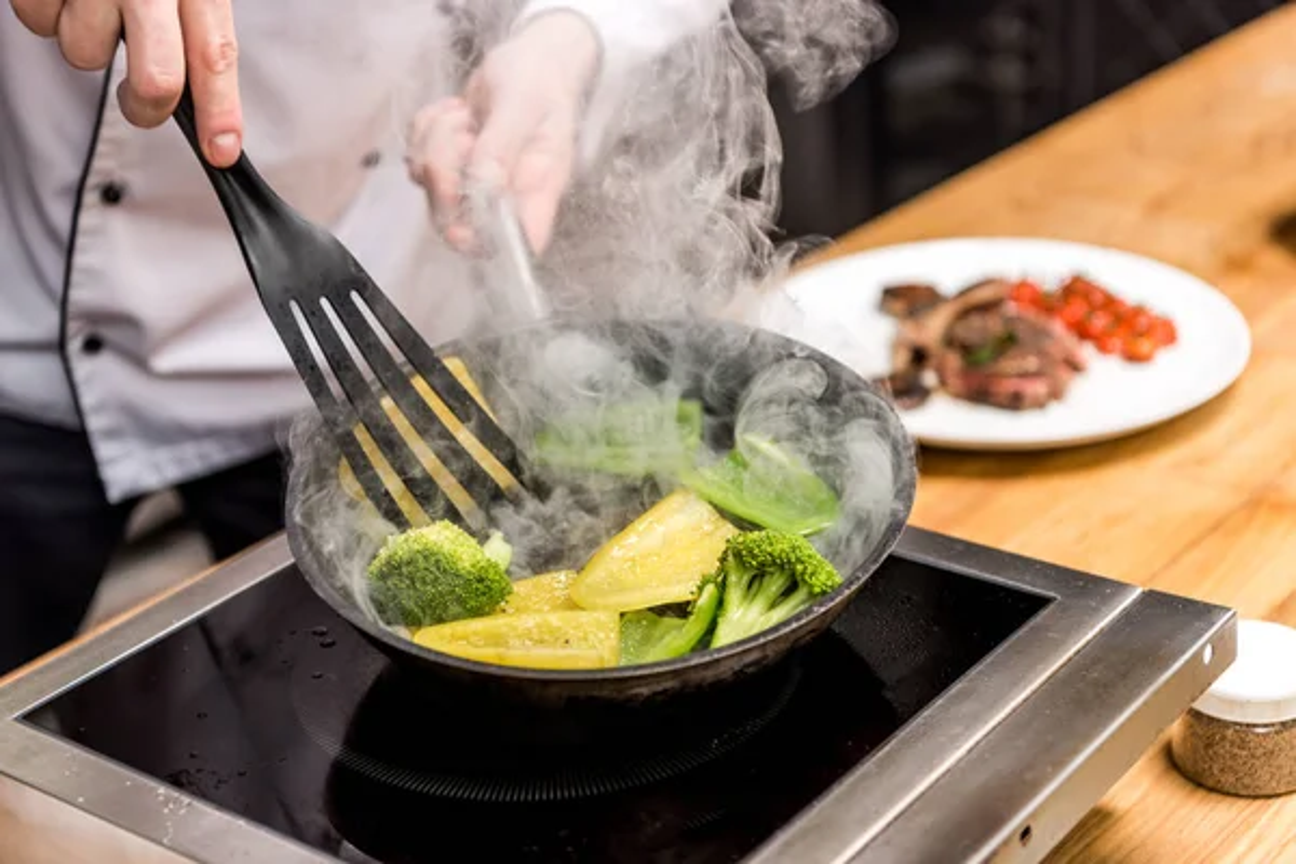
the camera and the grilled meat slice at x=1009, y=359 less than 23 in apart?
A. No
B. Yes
A
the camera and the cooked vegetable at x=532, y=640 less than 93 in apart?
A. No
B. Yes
B
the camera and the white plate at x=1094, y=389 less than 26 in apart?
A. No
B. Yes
A
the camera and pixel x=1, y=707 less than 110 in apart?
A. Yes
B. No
A
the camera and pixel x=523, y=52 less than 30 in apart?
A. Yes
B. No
B
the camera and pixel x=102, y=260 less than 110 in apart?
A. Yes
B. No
A
